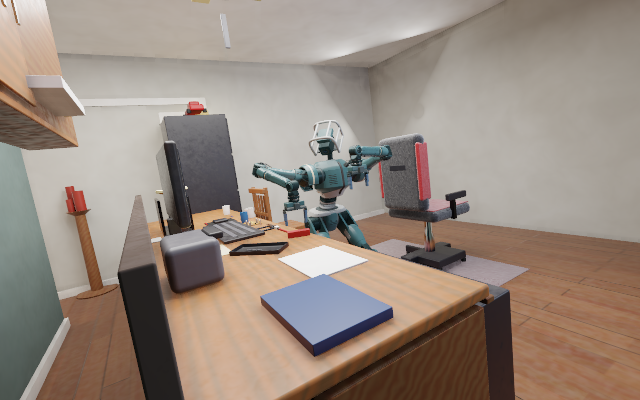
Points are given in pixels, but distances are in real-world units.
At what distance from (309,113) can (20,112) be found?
4.231 meters

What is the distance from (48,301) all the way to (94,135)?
1.975m

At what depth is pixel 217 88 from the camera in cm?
420.9

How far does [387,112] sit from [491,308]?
15.704 ft

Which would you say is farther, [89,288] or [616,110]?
[89,288]

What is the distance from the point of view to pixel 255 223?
7.627ft

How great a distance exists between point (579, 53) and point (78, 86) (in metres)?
5.304

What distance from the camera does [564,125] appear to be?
3226 millimetres

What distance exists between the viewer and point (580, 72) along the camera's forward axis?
3038 millimetres

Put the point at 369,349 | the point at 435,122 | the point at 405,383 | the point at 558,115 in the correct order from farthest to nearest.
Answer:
the point at 435,122 → the point at 558,115 → the point at 405,383 → the point at 369,349

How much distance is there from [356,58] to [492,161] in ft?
8.534

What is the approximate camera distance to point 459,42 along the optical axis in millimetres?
4033

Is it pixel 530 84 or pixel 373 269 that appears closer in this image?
pixel 373 269

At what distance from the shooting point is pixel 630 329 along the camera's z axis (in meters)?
1.721

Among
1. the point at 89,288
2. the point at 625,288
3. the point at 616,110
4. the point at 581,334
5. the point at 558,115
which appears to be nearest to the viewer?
the point at 581,334

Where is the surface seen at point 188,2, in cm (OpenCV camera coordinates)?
(-116.3, -174.6, 270.3)

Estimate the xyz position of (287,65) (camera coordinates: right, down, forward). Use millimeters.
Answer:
(-502, -2076, 4719)

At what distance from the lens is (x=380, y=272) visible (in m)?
1.099

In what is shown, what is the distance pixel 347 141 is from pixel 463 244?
2683 millimetres

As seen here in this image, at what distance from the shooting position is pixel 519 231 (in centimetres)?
368.5

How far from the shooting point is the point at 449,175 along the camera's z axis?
4.521m

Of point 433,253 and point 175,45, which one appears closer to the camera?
point 433,253

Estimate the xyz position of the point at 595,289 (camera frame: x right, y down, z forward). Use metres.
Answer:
(1.966, 0.639, 2.181)
